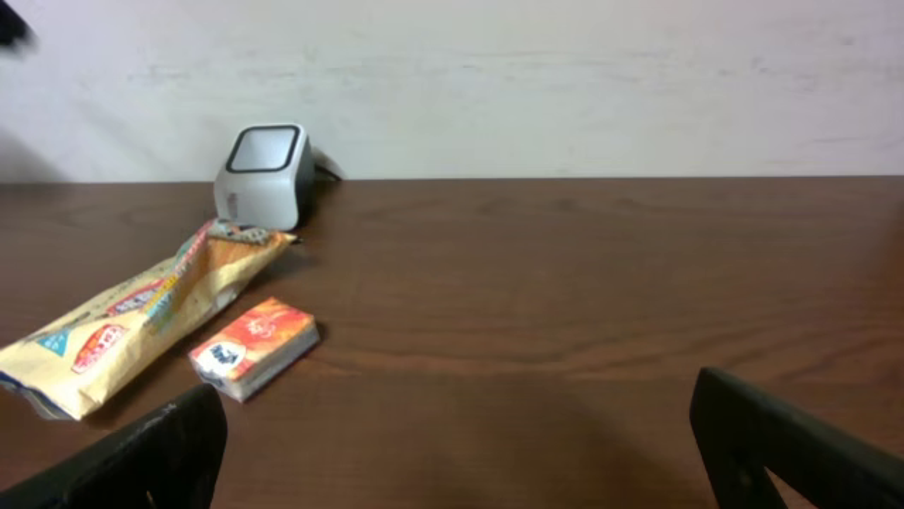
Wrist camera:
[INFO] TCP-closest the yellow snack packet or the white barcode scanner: yellow snack packet
